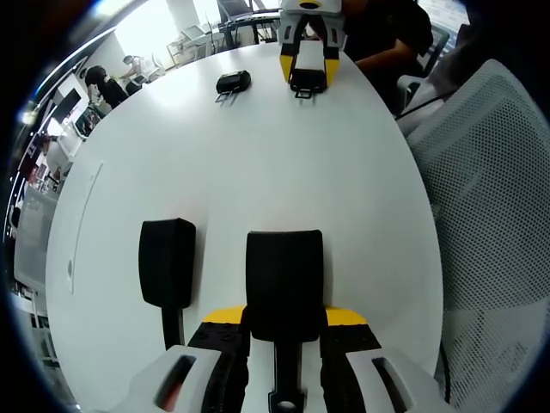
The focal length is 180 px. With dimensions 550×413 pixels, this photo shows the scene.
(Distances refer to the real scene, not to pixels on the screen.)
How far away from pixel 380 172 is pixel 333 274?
106mm

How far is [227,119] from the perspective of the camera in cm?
20.6

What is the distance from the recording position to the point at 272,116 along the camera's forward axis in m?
0.196

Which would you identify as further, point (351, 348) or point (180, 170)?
point (180, 170)

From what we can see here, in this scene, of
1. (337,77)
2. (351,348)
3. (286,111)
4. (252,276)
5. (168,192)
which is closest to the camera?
(351,348)

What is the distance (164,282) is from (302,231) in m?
0.112

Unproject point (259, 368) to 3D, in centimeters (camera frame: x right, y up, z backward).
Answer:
(-1.9, -11.9, -10.8)

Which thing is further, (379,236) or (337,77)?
(337,77)

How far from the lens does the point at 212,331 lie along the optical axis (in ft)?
0.237

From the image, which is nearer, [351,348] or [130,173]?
[351,348]

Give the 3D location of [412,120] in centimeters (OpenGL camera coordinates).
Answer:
(17.7, 13.4, -17.3)

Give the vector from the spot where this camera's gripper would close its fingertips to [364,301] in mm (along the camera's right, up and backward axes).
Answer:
(59, -4, -3)

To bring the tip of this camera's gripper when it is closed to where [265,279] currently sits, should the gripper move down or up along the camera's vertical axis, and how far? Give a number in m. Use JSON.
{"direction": "up", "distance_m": 0.021}

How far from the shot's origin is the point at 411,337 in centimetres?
10.0

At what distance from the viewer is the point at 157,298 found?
0.113 metres

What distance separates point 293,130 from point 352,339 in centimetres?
19.4

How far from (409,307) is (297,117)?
22.6 cm

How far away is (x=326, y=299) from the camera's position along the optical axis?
0.123 m

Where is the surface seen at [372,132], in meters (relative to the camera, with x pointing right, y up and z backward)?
(0.103, 0.100, -0.174)

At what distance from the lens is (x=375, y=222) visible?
13.9 centimetres

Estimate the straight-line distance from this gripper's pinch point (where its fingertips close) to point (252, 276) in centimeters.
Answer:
3.2

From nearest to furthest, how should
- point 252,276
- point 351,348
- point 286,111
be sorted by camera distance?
point 351,348 → point 252,276 → point 286,111

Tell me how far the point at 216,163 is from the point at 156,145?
136mm

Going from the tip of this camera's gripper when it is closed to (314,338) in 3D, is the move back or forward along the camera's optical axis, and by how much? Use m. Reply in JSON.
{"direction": "back", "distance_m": 0.020}

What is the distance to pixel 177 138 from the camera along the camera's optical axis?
0.208 meters

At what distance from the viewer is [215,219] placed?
0.511 ft

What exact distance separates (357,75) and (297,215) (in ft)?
0.956
